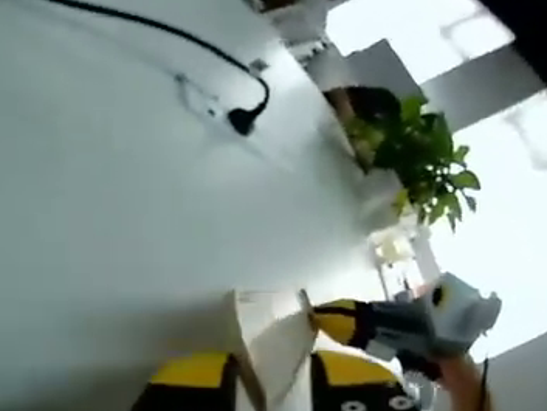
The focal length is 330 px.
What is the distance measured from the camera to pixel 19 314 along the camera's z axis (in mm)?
99

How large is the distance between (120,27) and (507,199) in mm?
2706

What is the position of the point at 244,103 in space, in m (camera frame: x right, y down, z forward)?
(-0.040, -0.140, 0.428)

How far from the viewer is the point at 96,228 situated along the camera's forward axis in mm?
156

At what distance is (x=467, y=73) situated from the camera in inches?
94.49

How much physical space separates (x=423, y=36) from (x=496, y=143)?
1405 mm

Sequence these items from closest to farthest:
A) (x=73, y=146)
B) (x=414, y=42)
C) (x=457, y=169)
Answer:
1. (x=73, y=146)
2. (x=457, y=169)
3. (x=414, y=42)

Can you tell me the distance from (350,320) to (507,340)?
2.429 meters

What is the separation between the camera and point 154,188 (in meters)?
0.211

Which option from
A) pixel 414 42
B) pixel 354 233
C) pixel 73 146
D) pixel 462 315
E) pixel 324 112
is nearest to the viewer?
pixel 73 146

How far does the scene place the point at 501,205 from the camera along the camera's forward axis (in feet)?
6.876

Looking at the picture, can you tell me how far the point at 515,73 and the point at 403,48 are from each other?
119.5 centimetres

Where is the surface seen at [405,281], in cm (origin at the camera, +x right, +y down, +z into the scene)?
(46.9, 26.9, 106.7)

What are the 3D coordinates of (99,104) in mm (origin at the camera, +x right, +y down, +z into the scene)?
(-118, -69, 190)

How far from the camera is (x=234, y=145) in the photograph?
0.346 metres

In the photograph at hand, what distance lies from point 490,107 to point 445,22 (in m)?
1.200

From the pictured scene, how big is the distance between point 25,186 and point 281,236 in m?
0.265

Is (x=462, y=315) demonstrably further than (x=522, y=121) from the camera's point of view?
No

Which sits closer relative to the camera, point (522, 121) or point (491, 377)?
point (491, 377)

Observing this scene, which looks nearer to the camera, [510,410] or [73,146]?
[73,146]

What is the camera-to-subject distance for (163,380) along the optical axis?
77 millimetres

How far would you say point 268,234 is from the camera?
33.0cm

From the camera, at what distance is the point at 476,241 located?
7.062ft
